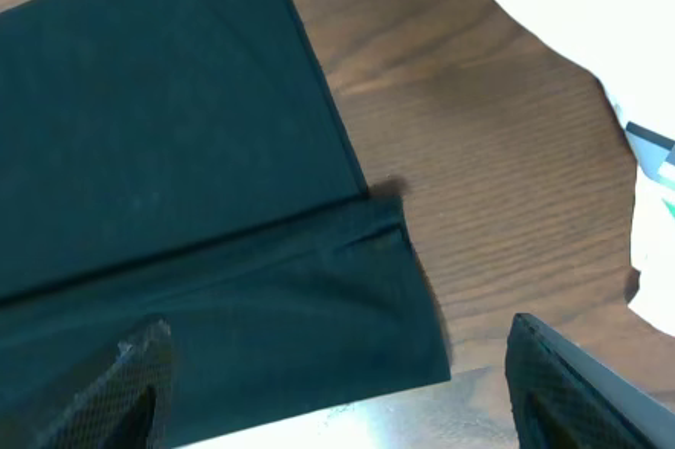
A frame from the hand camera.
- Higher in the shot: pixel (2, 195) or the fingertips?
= pixel (2, 195)
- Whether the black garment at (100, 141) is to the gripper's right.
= no
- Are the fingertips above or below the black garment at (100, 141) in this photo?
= below
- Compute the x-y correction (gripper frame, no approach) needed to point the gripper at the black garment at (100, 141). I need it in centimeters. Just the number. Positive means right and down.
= -15.9, 4.7
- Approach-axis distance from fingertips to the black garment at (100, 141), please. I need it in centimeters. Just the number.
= 23.4
